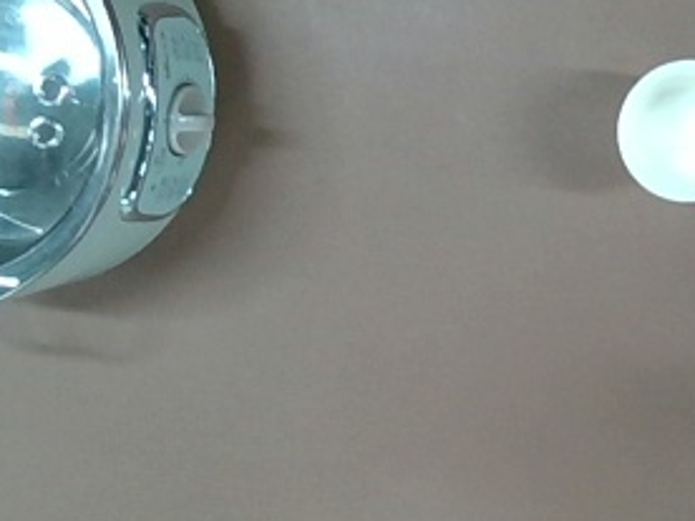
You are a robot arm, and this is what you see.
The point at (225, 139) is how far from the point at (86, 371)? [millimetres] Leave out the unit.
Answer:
187
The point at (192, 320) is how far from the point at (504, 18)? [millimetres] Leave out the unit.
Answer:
287
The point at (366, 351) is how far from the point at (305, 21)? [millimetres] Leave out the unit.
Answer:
217
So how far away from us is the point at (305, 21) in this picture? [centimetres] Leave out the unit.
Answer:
63.1
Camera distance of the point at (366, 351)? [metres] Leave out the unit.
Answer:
0.658
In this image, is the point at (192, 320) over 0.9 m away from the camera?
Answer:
No.
